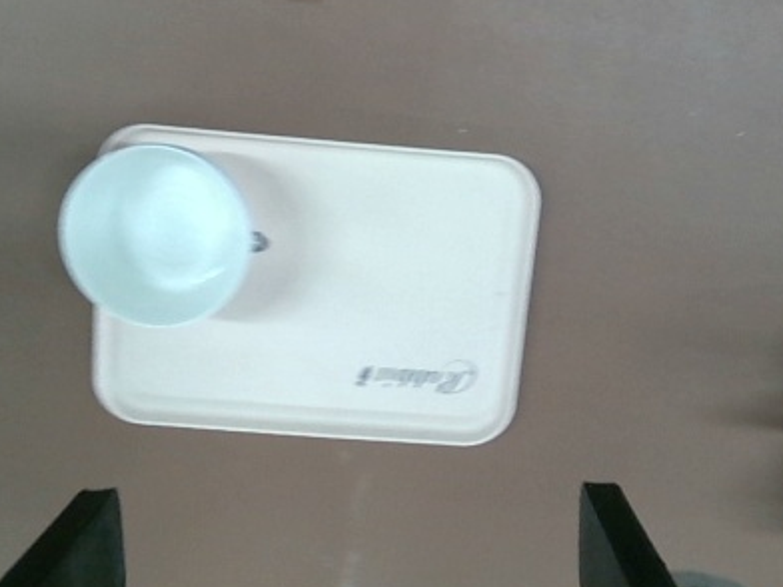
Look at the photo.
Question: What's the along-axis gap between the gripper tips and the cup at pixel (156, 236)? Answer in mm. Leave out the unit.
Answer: 367

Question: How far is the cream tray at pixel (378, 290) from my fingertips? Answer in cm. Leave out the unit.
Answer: 39.5

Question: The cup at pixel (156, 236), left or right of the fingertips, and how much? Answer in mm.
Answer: left: 159

